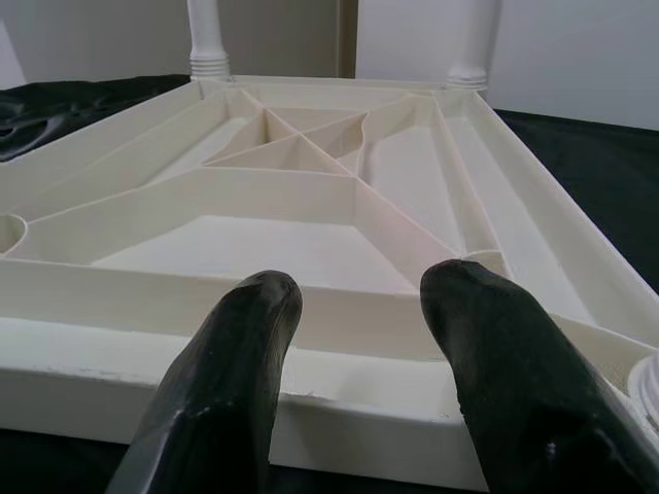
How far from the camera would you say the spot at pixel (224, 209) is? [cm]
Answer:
22.8 cm
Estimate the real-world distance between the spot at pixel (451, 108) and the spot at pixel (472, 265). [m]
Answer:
0.446 m
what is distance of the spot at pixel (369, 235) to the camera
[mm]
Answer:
210 mm
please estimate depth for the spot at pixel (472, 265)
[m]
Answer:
0.094 m
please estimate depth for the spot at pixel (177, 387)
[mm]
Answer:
60 mm
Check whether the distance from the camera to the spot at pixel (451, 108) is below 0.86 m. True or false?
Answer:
true
